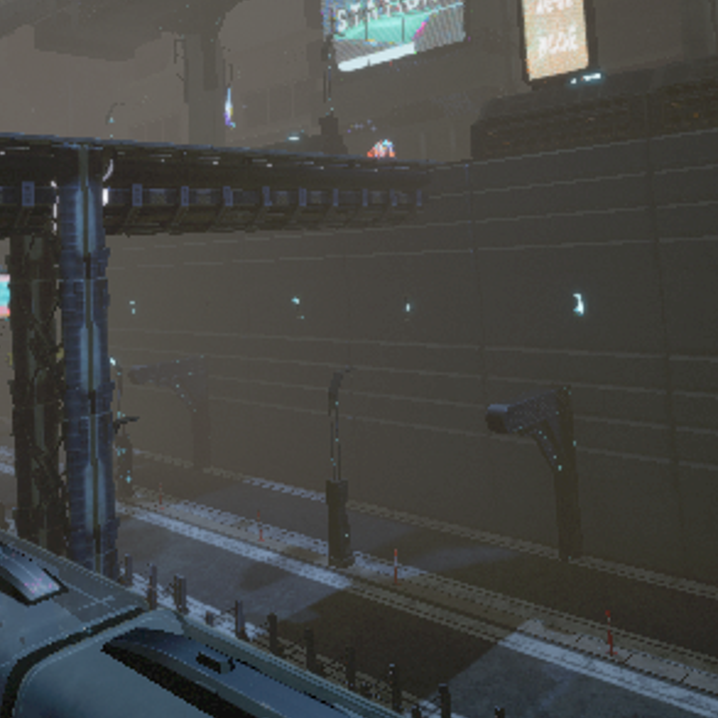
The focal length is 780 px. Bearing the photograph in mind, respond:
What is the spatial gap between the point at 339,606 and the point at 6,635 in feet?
34.2

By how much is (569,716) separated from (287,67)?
4436 cm

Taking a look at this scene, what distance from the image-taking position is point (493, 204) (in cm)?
2466

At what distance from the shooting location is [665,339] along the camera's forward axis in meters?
22.1

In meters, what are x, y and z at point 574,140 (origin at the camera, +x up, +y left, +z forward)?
(6.64, -6.53, 22.86)

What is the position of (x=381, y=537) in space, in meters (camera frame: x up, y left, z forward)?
(-5.44, -0.71, 27.17)

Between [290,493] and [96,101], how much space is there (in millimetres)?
53123

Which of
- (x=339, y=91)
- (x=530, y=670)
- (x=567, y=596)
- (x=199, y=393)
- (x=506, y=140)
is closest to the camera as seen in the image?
(x=530, y=670)

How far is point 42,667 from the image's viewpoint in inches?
403

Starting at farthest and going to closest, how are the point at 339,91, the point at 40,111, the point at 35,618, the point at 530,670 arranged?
the point at 40,111 → the point at 339,91 → the point at 530,670 → the point at 35,618

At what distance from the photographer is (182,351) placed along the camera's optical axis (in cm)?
3774

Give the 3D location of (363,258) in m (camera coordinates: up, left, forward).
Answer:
(3.85, -0.17, 28.82)

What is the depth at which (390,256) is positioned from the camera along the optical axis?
27928 millimetres

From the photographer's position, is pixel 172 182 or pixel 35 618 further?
pixel 172 182

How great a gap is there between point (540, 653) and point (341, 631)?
15.8 ft

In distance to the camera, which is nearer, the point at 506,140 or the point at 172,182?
the point at 172,182

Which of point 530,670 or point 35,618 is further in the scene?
point 530,670

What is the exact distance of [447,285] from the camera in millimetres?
26713

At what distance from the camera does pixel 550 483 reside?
25.3 metres

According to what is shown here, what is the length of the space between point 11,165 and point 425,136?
26.6 meters

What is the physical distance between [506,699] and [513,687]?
0.48 metres

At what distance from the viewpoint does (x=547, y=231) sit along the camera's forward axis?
2355 cm

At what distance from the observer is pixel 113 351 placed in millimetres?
41637
